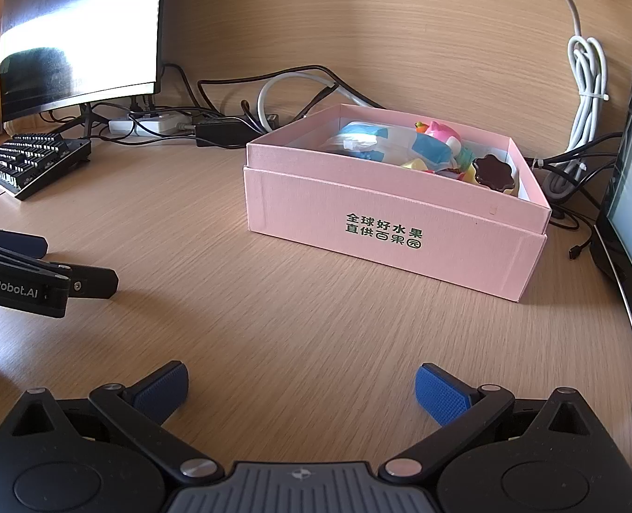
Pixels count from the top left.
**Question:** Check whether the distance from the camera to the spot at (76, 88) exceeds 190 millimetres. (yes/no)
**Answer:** Yes.

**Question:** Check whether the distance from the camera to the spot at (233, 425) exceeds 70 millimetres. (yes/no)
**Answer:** Yes.

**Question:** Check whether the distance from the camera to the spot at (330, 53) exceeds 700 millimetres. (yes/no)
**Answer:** No.

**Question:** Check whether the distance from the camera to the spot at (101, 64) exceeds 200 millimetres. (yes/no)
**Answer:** Yes.

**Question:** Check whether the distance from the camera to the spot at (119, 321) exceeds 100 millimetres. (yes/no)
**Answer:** Yes.

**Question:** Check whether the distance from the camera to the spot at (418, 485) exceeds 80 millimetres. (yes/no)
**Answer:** No.

